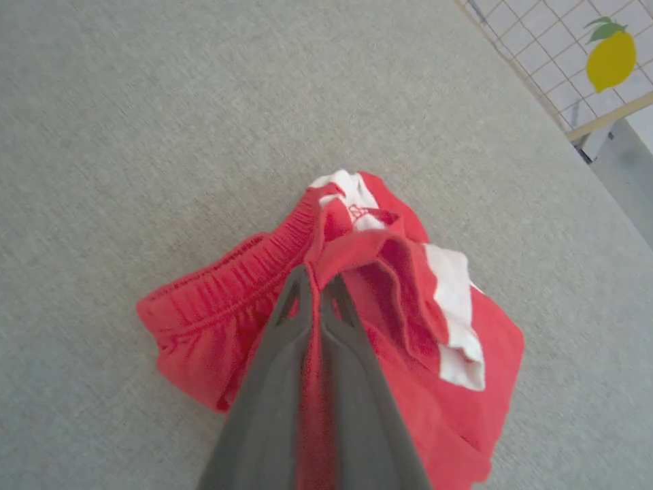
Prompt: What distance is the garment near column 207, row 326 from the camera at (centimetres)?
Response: Roughly 12.5 centimetres.

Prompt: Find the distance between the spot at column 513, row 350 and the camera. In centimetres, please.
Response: 14.9 centimetres from the camera.

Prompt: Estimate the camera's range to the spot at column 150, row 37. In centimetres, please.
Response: I'd estimate 16.8 centimetres.

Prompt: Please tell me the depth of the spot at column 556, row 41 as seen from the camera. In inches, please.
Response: Roughly 24.4 inches from the viewpoint.

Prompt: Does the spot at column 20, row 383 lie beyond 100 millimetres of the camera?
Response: Yep.

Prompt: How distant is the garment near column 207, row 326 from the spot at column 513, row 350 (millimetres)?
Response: About 128 millimetres apart.

